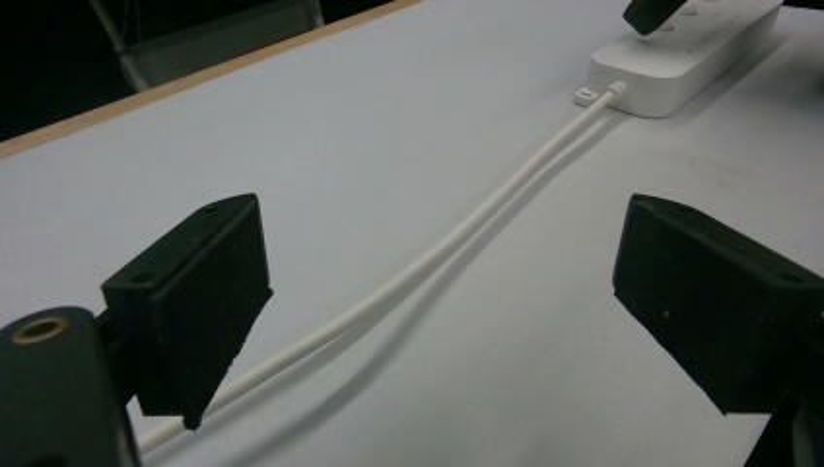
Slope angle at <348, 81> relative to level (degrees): 0
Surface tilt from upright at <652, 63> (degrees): 89
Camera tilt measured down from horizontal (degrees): 43
